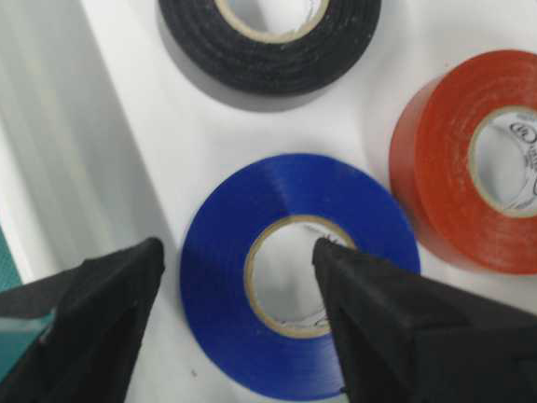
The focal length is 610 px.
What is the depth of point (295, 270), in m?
0.200
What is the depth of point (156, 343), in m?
0.194
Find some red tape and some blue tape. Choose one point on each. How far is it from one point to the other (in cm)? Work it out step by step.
Red tape: pixel (436, 168), depth ~ 18.7 cm
Blue tape: pixel (223, 281), depth ~ 18.8 cm
Offset across the image ~ 7.4 cm
Depth offset = 18.8 - 18.7 = 0.1 cm
Total distance = sqrt(offset across the image**2 + depth offset**2) = sqrt(7.4**2 + 0.1**2) = 7.4 cm
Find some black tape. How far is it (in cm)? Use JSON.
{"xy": [268, 56], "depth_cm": 18.0}
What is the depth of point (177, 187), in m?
0.197
